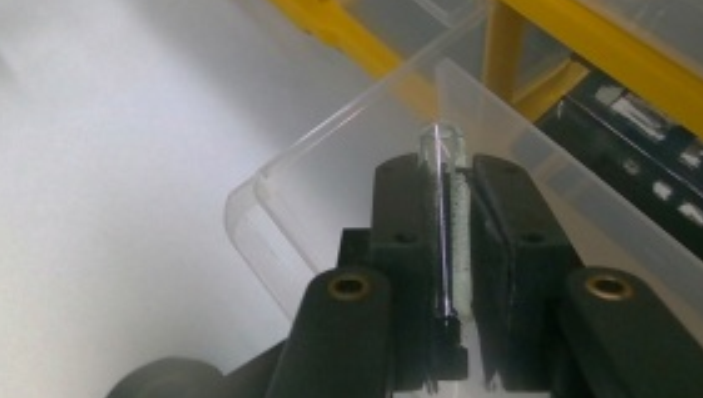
How far is pixel (x=241, y=249) from where the picture was taken in m? Leave out the unit.
0.144

How far is the black box located at (x=694, y=193) from where the picture was taken in m? Leave out the unit.
0.202

How far is pixel (x=364, y=216) from where the picture was taken in m? Leave out the unit.
0.246

How far is pixel (x=466, y=56) from where the picture was taken in m? Leave out the unit.
0.171

How far is pixel (x=676, y=261) from where the picture was taken in m? Leave out the unit.
0.122

How far is pixel (x=38, y=381) from where the picture was taken in m? Leave out the unit.
0.239

is pixel (x=519, y=138) further away than 0.27 m from cam
no

Let me know the depth of pixel (x=348, y=286). Answer in m. Leave out the unit.
0.073

